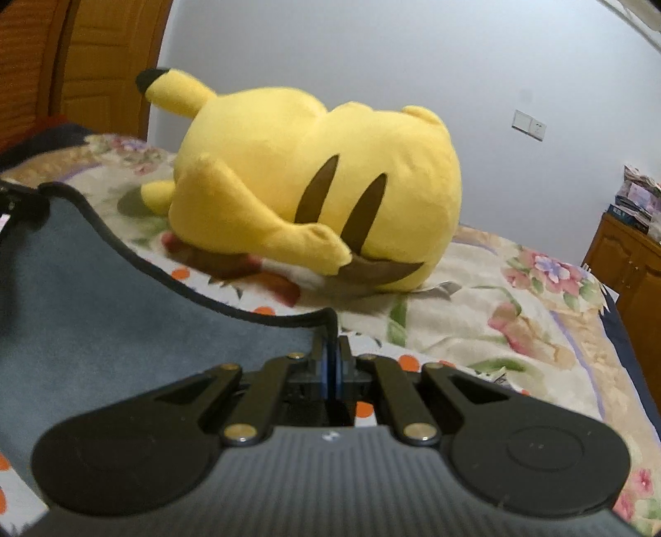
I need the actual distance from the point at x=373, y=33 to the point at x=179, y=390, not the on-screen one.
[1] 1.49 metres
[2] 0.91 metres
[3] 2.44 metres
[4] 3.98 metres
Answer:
[1]
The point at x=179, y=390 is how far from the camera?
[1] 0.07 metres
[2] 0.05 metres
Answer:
[1]
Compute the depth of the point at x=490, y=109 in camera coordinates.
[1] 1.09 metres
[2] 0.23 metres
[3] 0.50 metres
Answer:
[1]
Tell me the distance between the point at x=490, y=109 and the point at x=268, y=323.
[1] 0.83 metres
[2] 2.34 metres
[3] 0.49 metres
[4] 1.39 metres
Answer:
[4]
